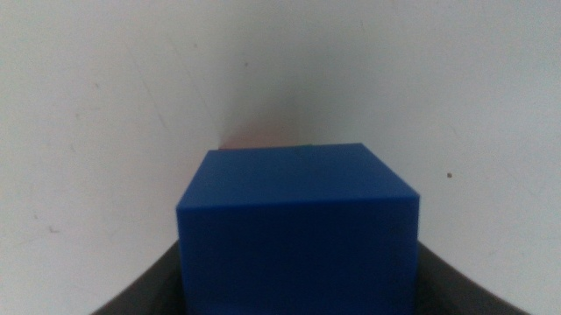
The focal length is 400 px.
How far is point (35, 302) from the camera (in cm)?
22.9
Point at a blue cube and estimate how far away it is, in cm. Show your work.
Position in the image: (299, 213)
Opposite edges: (179, 229), (416, 229)
Span in pixels = 416 - 179 = 237 px
Physical span ≈ 6.0 cm
Distance from the camera = focal length * physical span / span in pixels = 400 * 6.0 / 237 = 10.1 cm
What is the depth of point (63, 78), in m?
0.207
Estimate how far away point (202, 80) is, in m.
0.218
